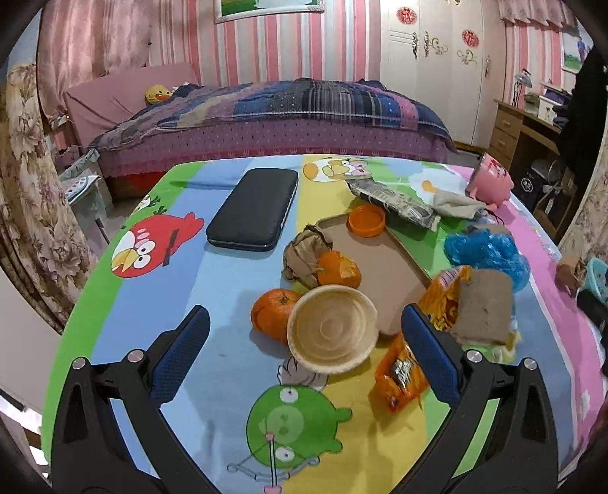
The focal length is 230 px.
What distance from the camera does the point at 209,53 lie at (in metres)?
2.07

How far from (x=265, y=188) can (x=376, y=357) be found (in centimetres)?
23.4

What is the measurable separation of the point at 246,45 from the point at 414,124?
2.49 m

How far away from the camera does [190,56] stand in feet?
6.77

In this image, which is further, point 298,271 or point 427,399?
point 298,271

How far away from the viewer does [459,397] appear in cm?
5.1

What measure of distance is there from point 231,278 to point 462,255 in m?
0.23

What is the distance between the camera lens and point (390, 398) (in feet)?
0.38

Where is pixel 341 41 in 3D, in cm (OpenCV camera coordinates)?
(43.3, -233.1, 197.6)

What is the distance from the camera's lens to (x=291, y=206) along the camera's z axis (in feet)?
0.96

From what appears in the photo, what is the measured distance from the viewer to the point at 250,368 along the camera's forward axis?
0.482 feet

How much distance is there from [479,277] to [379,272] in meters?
0.09

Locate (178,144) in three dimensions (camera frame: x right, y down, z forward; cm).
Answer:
(-64.0, -49.8, 100.2)

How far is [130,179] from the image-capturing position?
115.9 centimetres

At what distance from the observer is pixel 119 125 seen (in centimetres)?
110.4

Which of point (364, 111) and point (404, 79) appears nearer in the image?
point (364, 111)

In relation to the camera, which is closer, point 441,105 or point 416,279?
point 416,279

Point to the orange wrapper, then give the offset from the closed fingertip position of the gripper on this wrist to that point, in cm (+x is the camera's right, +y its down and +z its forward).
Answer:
(402,375), offset (6.3, 5.0, -0.8)
